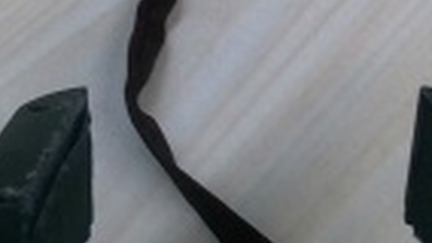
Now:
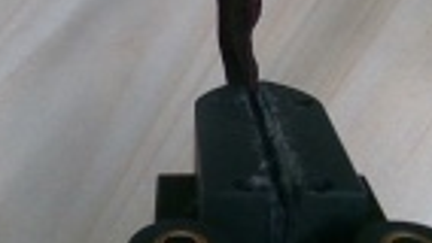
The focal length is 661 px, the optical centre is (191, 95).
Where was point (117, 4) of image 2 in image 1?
out of view
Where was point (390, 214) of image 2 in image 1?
out of view
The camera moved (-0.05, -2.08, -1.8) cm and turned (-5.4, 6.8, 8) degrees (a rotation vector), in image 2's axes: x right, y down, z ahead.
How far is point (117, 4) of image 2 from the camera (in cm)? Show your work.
Match in image 1: out of view, so can't triangulate
Estimated depth: about 17.8 cm
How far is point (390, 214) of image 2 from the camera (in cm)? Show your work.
Match in image 1: out of view, so can't triangulate
Estimated depth: about 16.9 cm
